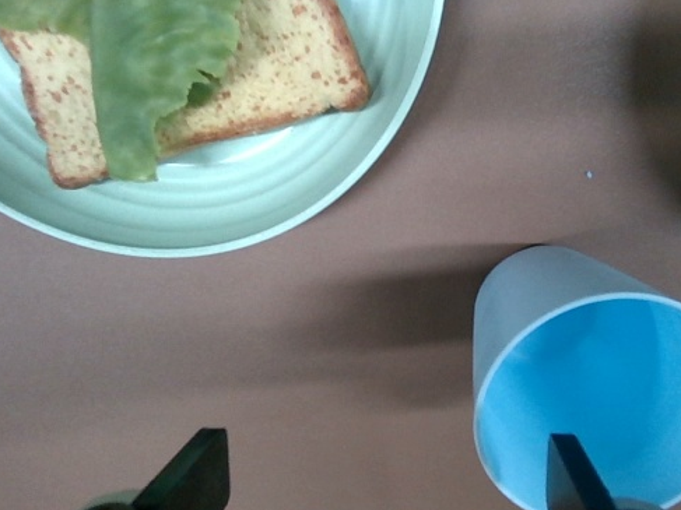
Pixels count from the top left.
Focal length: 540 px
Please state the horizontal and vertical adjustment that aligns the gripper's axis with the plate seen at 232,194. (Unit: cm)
Left: 6.2 cm / up: 8.2 cm

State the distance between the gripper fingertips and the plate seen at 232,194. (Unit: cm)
11.5 cm

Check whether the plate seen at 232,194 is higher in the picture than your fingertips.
Yes

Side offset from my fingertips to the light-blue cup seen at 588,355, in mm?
Right: 80 mm

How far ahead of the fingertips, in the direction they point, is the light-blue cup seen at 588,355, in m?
0.067 m

